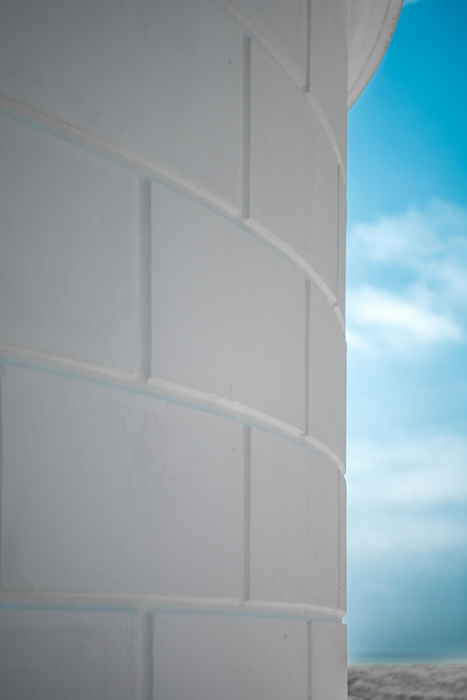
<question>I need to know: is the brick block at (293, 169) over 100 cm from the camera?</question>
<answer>yes</answer>
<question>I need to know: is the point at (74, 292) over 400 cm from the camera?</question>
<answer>no</answer>
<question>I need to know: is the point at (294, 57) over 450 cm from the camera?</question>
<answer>no</answer>
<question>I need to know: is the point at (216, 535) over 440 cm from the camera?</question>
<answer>no</answer>
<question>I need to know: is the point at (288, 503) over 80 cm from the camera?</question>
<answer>yes</answer>
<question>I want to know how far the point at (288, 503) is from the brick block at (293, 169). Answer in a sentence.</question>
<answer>A straight line from the point at (288, 503) to the brick block at (293, 169) would be 63.9 cm long.</answer>
